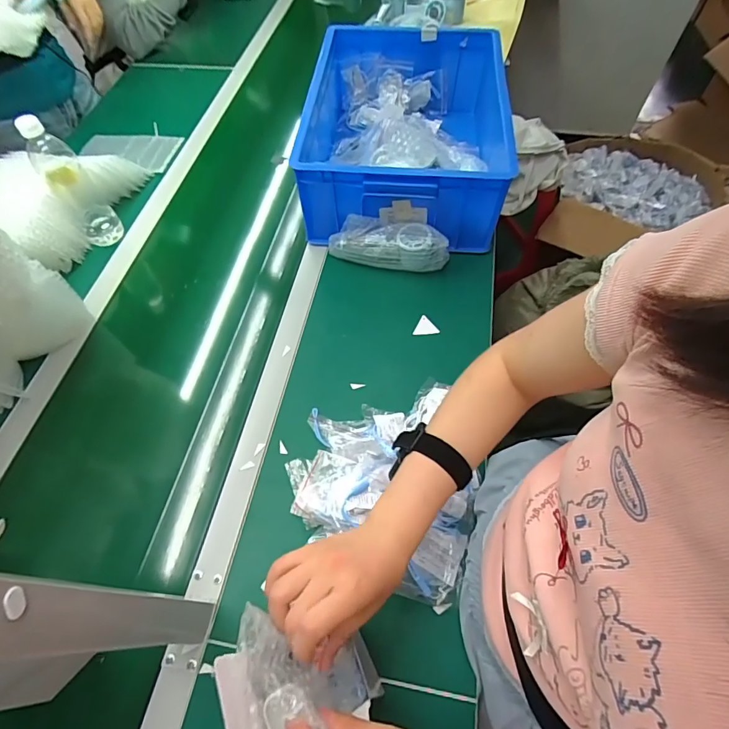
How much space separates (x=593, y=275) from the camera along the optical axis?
3.265 feet

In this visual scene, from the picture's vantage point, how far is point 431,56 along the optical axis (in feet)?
2.845

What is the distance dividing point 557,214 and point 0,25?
1.307 m

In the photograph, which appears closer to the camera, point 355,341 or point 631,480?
point 631,480

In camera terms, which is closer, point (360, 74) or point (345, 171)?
point (345, 171)

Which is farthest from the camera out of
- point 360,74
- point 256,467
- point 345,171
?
point 360,74

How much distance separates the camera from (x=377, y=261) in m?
0.735

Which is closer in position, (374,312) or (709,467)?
(709,467)

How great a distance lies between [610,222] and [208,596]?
1.389 m

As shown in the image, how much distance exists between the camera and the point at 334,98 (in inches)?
38.04

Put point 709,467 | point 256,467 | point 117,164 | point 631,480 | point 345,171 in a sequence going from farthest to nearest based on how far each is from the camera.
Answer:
1. point 117,164
2. point 345,171
3. point 256,467
4. point 631,480
5. point 709,467

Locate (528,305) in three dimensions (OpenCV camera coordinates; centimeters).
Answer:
(40.8, -14.6, 106.9)

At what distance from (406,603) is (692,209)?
1463 millimetres

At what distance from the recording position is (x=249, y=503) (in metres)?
0.564

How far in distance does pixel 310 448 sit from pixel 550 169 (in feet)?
3.126

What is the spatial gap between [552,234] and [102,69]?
1462 mm

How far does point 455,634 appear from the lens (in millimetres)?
478

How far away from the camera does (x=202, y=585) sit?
1.671ft

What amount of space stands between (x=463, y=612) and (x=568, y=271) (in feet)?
2.986

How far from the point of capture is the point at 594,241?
1.273 metres

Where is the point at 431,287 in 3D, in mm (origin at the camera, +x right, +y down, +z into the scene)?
(114, -132, 732)

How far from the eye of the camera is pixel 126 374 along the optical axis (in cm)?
82.6

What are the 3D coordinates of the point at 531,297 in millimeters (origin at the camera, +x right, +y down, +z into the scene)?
(419, -167, 1076)
